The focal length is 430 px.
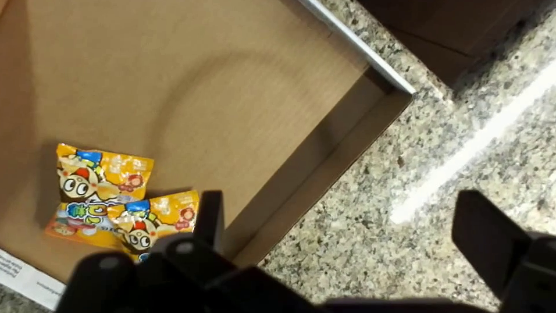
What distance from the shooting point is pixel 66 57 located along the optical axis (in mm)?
381

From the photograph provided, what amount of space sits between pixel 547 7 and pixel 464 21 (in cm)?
16.6

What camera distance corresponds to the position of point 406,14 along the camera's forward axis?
2.470 ft

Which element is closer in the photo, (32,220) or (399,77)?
(399,77)

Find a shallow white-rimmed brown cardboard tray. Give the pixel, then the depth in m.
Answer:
(136, 84), 0.393 m

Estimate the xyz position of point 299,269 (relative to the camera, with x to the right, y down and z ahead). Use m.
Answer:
(0.024, 0.127, 0.478)

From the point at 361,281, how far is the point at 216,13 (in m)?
0.328

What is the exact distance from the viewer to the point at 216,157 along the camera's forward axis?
1.391 ft

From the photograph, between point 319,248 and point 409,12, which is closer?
point 319,248

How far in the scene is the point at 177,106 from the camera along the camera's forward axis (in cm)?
40.3

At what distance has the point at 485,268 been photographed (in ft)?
0.462

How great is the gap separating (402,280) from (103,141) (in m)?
0.360

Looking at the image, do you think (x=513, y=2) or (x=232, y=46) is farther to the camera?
(x=513, y=2)

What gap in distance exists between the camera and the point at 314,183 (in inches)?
16.89

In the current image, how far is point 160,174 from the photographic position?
0.427m

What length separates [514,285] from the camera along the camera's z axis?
95 mm

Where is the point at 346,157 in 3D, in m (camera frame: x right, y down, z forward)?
(0.067, 0.002, 0.422)

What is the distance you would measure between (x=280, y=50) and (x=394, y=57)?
0.108 metres

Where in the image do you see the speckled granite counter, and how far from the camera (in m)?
(555,153), 0.449 m
